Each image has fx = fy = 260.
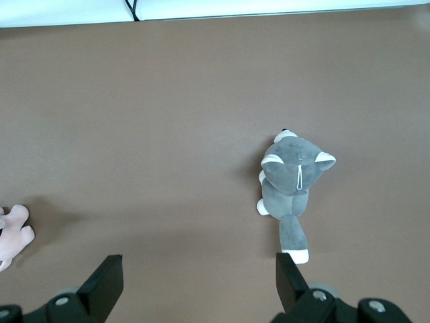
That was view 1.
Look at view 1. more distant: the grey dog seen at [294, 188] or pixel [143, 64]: pixel [143, 64]
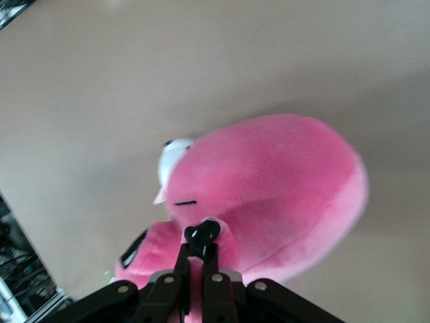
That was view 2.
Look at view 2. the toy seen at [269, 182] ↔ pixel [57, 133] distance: 863 mm
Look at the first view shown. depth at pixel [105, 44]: 636 mm
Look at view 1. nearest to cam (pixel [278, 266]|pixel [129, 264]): pixel [278, 266]
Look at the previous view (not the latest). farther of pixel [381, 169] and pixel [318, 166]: pixel [381, 169]
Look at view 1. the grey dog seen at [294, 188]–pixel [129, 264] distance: 428 mm
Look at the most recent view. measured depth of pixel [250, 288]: 110 mm
